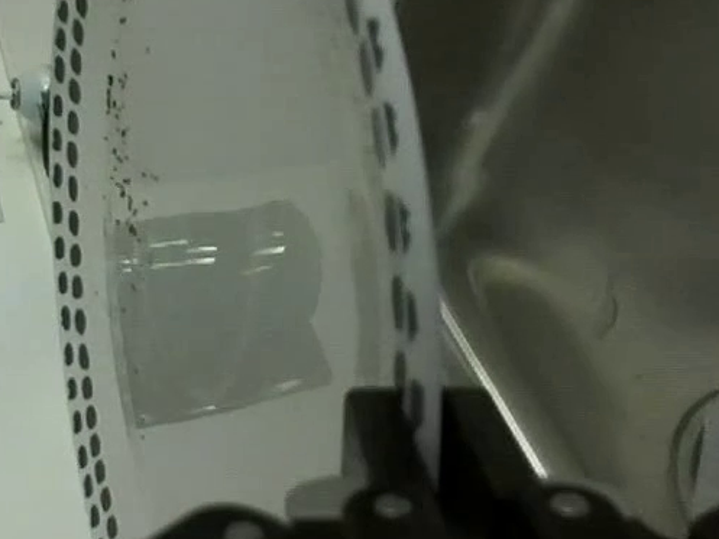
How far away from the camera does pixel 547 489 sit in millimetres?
135

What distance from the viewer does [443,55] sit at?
2.663 ft

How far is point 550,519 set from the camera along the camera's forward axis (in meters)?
0.127

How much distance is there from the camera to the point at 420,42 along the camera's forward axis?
2.619 feet

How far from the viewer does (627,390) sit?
64.8 centimetres

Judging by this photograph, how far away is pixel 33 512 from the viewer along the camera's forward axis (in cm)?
73.5

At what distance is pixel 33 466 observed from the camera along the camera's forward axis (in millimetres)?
765

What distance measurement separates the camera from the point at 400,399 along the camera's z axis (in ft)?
0.532

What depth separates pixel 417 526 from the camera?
0.405 ft
